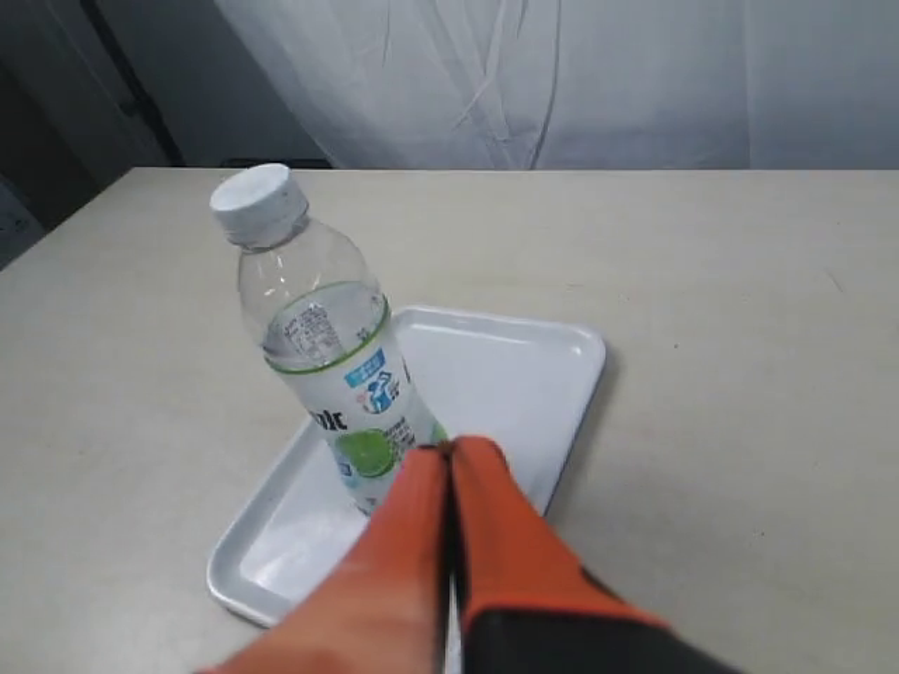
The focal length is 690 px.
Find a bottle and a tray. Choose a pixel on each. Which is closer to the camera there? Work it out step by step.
Bottle: at (316, 309), depth ~ 33.6 cm
Tray: at (510, 379), depth ~ 50.4 cm
Compare the depths: 33.6 < 50.4
Closer to the camera: bottle
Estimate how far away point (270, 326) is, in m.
0.335
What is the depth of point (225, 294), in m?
0.700
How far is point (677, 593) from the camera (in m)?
0.360
